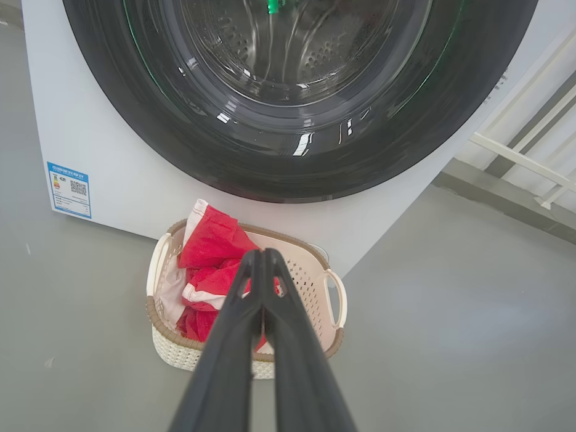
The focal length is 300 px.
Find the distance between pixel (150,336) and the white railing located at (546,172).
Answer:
In the real scene, pixel (150,336) and the white railing located at (546,172) are separated by 182.6 centimeters, point to point.
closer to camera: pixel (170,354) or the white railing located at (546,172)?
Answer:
For pixel (170,354) versus the white railing located at (546,172), closer to the camera is pixel (170,354).
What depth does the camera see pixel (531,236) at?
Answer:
Seen from the camera, pixel (531,236) lies at a depth of 137.9 centimeters.
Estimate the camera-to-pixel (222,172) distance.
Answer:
Pixel (222,172) sits 41.2 centimeters from the camera.
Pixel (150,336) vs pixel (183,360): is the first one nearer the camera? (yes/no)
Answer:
No
